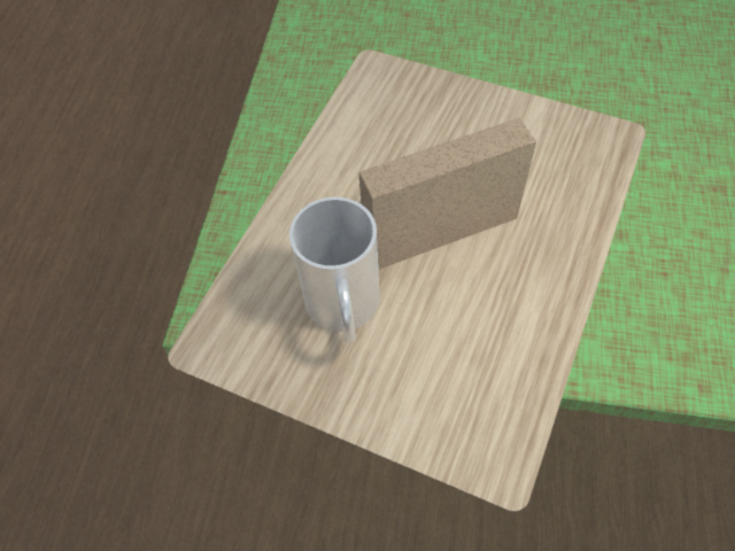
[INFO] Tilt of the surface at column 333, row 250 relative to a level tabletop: 90°
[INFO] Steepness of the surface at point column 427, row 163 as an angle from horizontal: 0°
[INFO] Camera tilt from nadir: 31°
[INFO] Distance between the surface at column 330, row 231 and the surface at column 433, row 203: 9.7 cm
